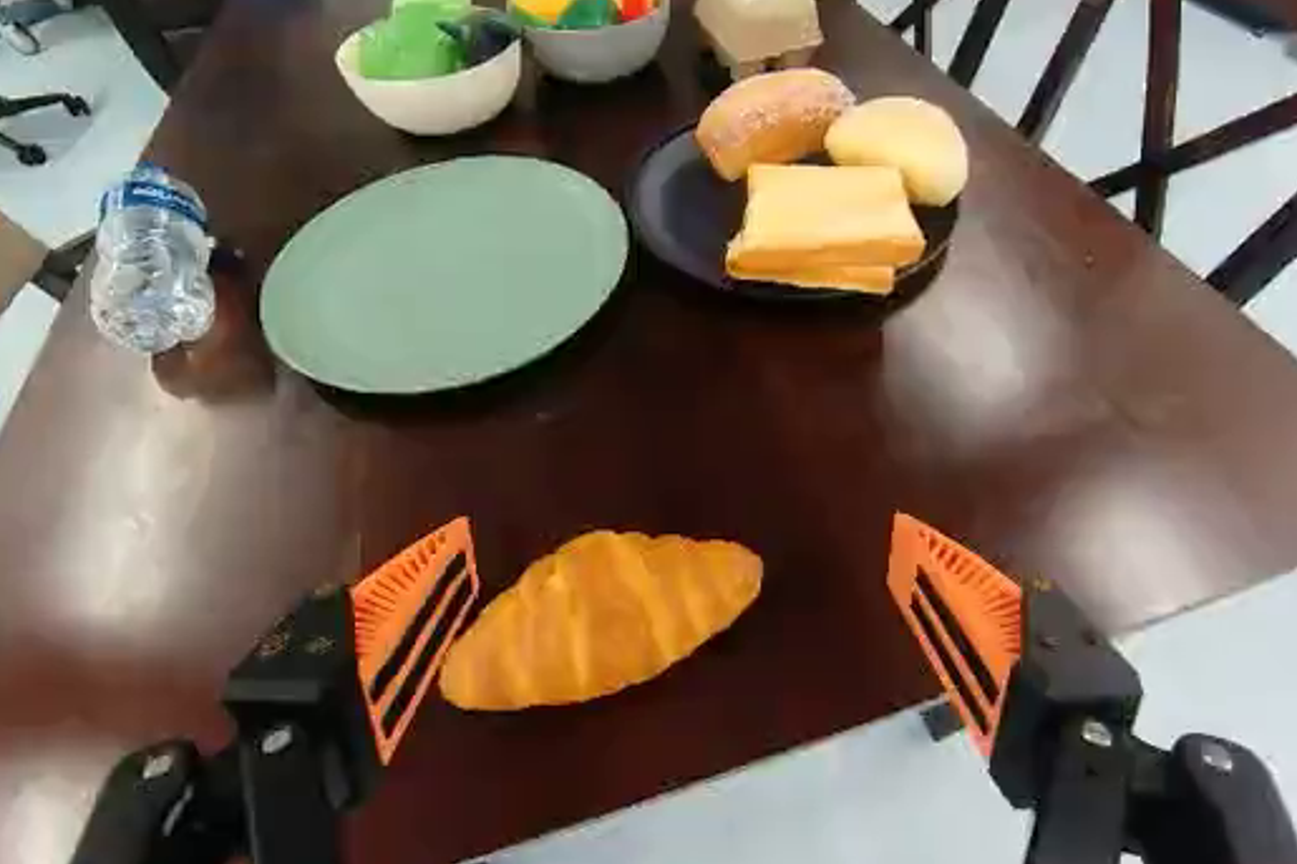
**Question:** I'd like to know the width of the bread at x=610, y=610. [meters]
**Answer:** 0.064 meters.

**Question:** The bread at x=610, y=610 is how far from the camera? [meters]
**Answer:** 0.245 meters.

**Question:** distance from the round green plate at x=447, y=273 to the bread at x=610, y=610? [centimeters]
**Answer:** 30.0 centimeters.

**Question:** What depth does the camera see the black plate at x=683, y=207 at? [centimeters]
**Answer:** 48.2 centimeters.

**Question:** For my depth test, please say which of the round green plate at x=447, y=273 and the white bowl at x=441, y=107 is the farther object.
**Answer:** The white bowl.

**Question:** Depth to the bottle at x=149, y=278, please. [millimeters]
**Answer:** 384 millimeters.

